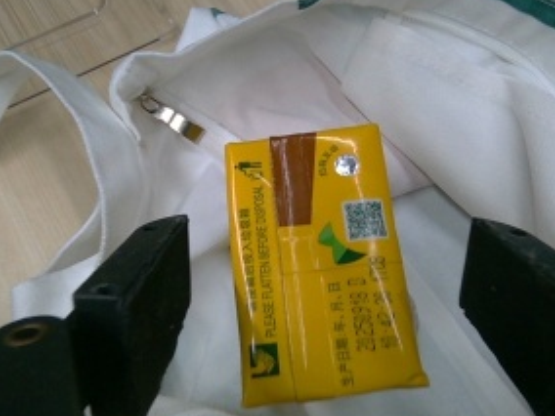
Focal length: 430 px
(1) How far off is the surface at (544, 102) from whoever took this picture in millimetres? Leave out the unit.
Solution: 176
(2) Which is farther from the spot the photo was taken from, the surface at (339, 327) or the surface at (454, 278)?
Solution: surface at (454, 278)
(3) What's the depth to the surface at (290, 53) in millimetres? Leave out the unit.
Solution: 224
